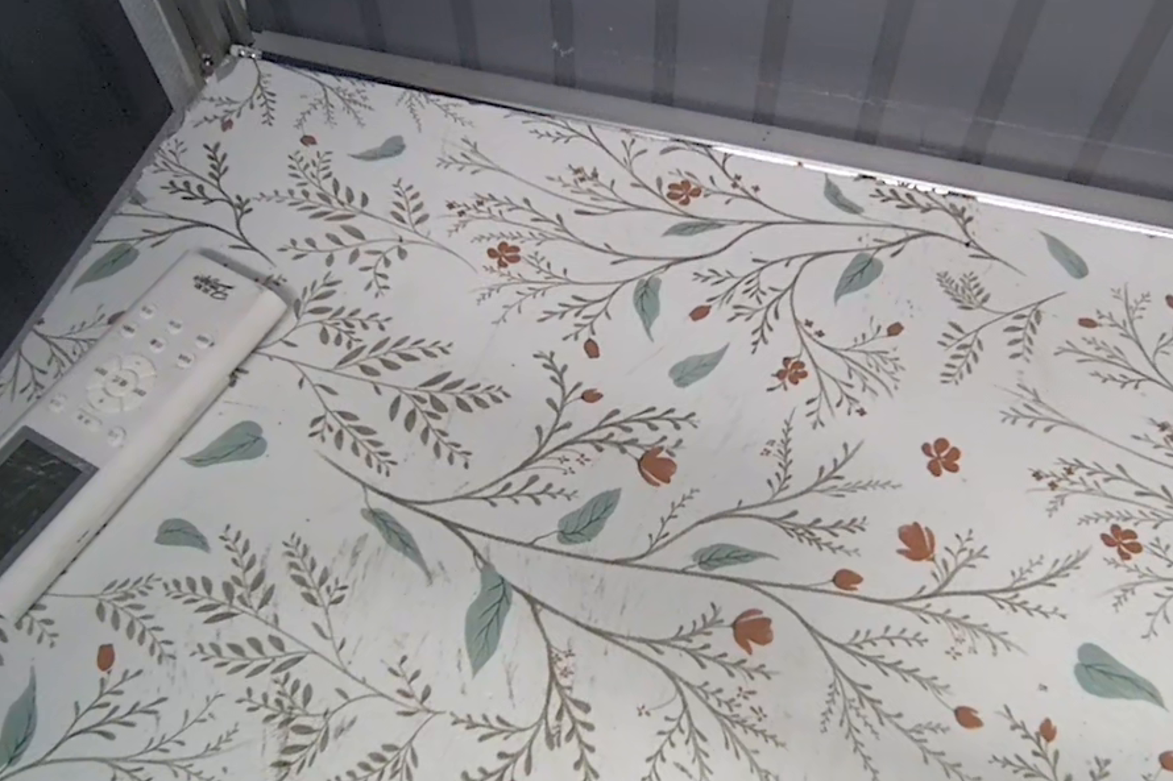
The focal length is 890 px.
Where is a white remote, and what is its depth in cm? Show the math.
Position in the image: (114, 414)
Opposite edges: (55, 384), (151, 471)
Size in the image = √((151 - 55)² + (471 - 384)²) = 130 px
Real size ≈ 5.3 cm
Depth = focal length × real size / size in the image = 890 × 5.3 / 130 = 36.3 cm
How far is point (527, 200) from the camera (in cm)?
42.8
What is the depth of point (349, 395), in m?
0.374
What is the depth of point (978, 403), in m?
0.377
